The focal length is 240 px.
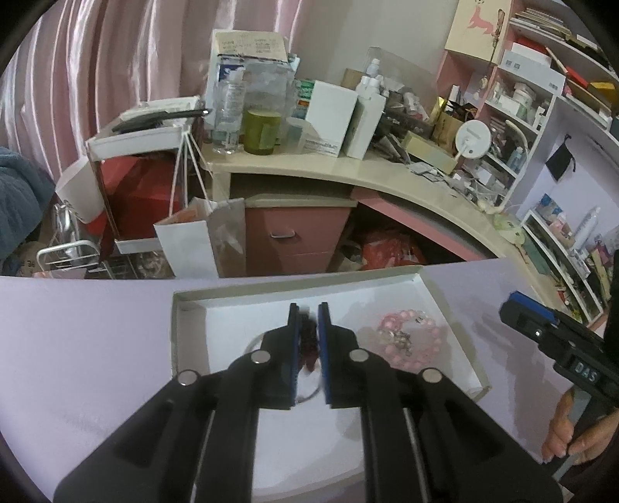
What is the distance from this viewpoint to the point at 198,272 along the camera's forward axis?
0.476 meters

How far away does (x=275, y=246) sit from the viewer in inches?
26.28

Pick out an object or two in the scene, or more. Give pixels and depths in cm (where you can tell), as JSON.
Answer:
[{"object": "dark red bead bracelet", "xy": [307, 342]}, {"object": "shallow white tray", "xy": [185, 303], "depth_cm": 19.6}, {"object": "pink bead bracelet", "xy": [388, 322]}]

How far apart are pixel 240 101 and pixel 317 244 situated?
0.463m

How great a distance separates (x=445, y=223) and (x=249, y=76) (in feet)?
2.116

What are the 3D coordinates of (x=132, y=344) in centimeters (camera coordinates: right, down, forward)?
(-16.2, 8.4, 16.2)

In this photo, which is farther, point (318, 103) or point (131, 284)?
point (318, 103)

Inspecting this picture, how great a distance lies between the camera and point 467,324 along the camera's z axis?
273 millimetres

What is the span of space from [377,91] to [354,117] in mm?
221

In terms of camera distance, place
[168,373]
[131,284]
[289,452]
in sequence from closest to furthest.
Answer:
[289,452] < [168,373] < [131,284]

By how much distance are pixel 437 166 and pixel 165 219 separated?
34.53 inches

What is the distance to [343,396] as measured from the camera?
6.0 centimetres

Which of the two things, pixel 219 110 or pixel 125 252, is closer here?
pixel 219 110

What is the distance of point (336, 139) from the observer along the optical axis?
557 mm

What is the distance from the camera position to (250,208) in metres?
0.541

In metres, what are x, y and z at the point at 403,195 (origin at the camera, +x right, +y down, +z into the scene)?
(0.242, -0.147, 0.559)

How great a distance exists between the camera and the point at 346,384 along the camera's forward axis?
6.5cm

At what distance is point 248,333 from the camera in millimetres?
205
